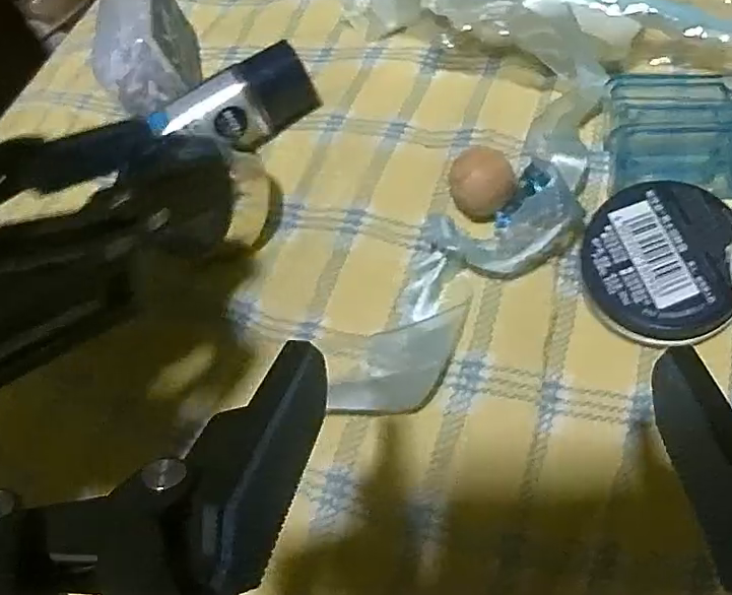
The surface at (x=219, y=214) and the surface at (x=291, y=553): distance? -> 112 mm
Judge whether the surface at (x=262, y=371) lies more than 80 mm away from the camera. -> Yes
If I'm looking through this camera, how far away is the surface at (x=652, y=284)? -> 172 mm
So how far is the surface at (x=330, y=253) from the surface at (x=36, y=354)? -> 117 mm
